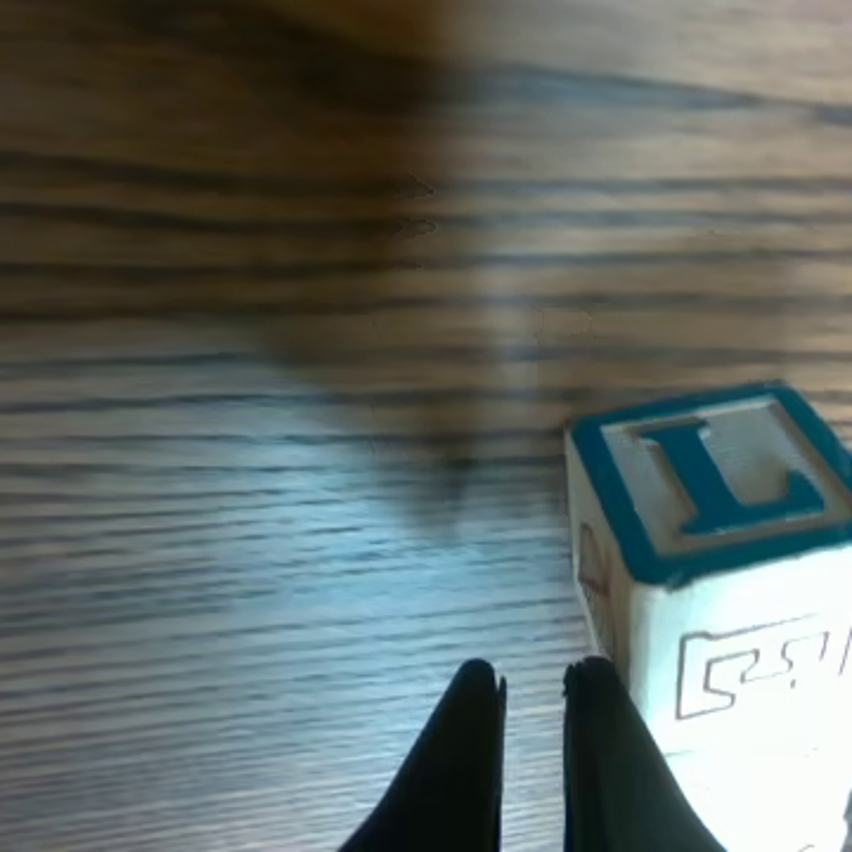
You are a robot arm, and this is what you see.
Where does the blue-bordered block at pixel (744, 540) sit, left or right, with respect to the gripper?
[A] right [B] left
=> A
